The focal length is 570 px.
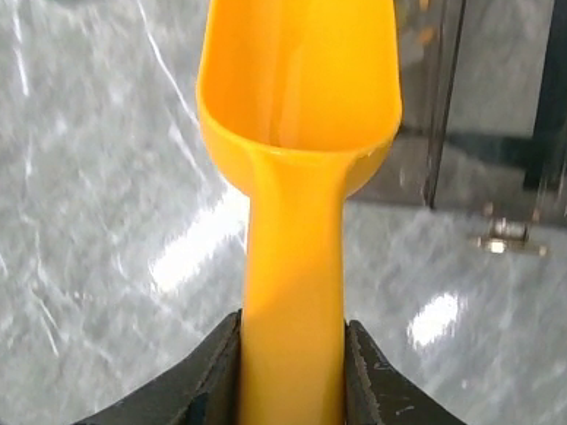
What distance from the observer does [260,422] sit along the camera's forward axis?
0.113 m

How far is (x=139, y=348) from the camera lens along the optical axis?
0.333 m

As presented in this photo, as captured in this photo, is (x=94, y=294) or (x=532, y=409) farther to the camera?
(x=94, y=294)

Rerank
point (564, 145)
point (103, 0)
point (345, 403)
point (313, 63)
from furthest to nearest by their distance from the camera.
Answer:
point (103, 0) → point (564, 145) → point (313, 63) → point (345, 403)

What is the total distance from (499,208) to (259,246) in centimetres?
20.3

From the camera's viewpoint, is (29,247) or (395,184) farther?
(29,247)

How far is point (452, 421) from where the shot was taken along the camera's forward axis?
0.081m

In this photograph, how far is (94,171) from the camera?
0.330 m

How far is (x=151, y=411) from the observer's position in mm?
84

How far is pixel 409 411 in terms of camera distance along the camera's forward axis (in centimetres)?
8.5

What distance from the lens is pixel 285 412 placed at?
0.372 feet

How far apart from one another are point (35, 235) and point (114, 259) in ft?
0.161

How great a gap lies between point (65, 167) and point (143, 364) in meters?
0.121

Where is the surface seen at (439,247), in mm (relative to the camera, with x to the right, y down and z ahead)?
(83, 19, 302)

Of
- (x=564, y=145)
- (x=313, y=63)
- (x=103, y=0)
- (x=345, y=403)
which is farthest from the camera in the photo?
(x=103, y=0)

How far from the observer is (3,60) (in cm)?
33.5

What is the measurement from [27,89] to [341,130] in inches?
9.32

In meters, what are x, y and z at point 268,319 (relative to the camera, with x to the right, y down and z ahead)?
(-0.003, 0.023, 0.122)

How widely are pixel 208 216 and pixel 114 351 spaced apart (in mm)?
98

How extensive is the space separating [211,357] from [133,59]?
0.810 ft

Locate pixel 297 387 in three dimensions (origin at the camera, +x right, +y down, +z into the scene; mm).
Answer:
(3, 36, 115)

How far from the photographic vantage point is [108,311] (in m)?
0.335
